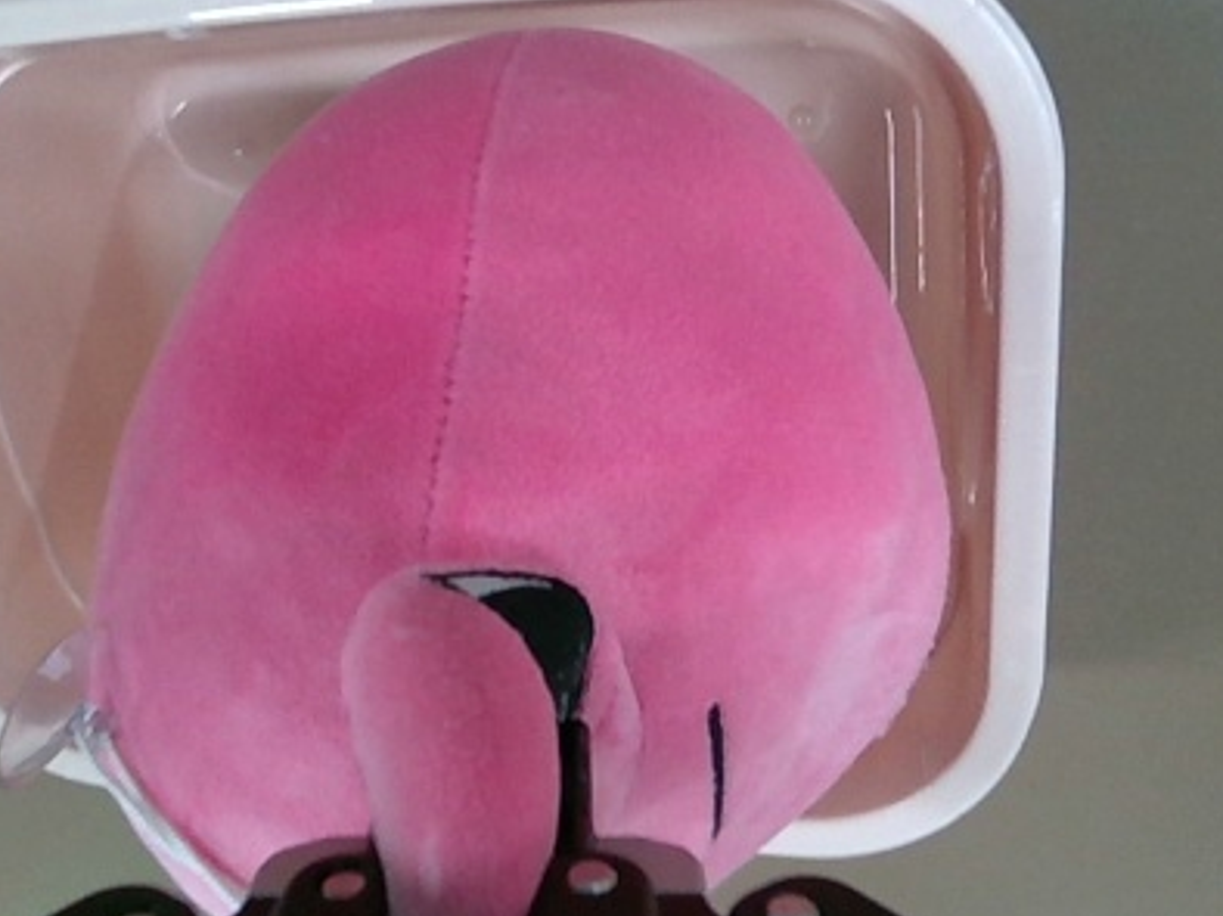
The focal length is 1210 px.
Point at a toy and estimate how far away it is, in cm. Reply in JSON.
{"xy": [529, 426], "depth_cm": 16.4}
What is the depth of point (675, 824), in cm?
16.0
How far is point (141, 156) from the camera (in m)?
0.43
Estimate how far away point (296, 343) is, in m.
0.17
